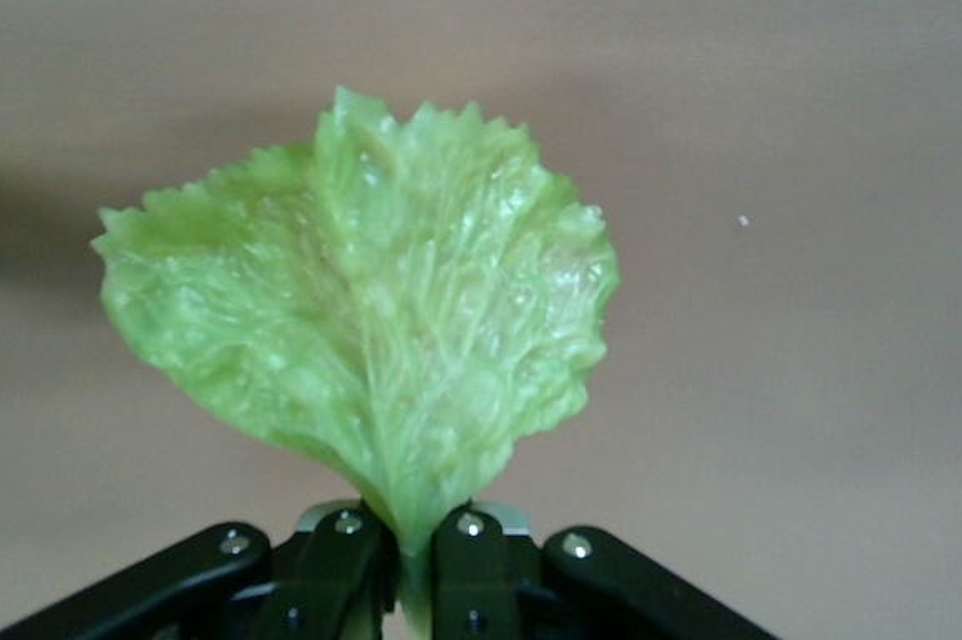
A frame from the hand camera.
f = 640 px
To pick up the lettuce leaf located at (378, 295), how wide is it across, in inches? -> For the lettuce leaf located at (378, 295), the width is 3.2 in.
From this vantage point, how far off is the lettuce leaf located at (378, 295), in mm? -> Along the camera's viewing axis, the lettuce leaf located at (378, 295) is 124 mm out.
